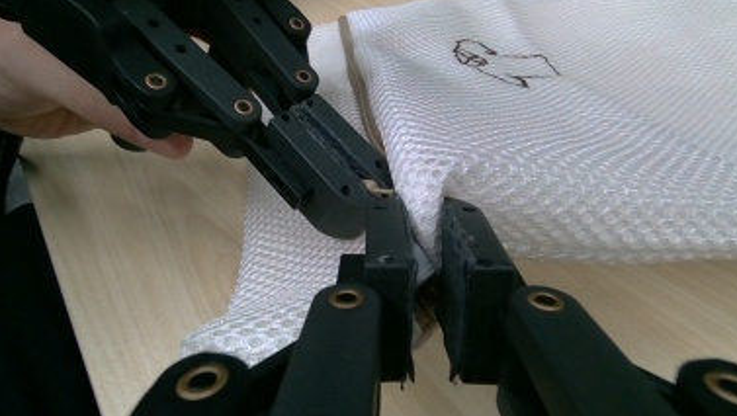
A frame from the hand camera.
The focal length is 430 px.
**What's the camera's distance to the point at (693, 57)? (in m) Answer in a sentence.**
The distance from the camera to the point at (693, 57) is 0.232 m.

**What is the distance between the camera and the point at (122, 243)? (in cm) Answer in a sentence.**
Seen from the camera, the point at (122, 243) lies at a depth of 22.8 cm.

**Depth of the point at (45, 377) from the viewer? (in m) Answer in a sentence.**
The distance from the camera to the point at (45, 377) is 0.248 m.

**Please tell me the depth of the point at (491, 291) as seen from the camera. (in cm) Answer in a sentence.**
The point at (491, 291) is at a depth of 7.0 cm.

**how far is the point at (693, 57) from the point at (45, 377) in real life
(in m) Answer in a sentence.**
The 3D distance between the point at (45, 377) and the point at (693, 57) comes to 0.411 m.

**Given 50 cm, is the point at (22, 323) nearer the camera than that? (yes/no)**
Yes.

